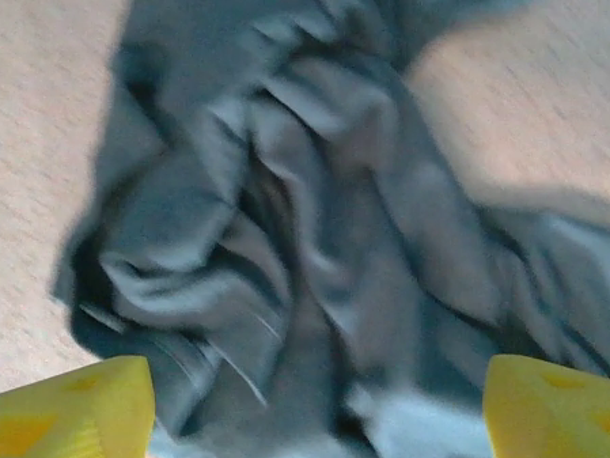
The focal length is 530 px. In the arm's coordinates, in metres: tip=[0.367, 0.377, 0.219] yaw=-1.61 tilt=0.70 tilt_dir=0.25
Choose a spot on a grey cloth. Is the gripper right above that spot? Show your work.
Grey cloth: pixel (283, 241)
Where the gripper would land: (394, 329)
Offset right in the image: about -0.055 m
Offset up in the image: about 0.042 m
Image right, in the arm's axes = (cos(yaw), sin(yaw)) = (cos(-1.61), sin(-1.61)) = (-0.039, -0.999)
Image up, in the arm's axes = (-sin(yaw), cos(yaw)) = (0.999, -0.039)
Move = offset right * image right + offset up * image up = -0.055 * (-0.039, -0.999) + 0.042 * (0.999, -0.039) = (0.044, 0.053) m
New position = tip + move = (0.367, 0.377) + (0.044, 0.053) = (0.411, 0.430) m
Distance to move = sqrt(0.044^2 + 0.053^2) = 0.069 m
Lined up (within 0.02 m)? 0.069 >= 0.02, so no
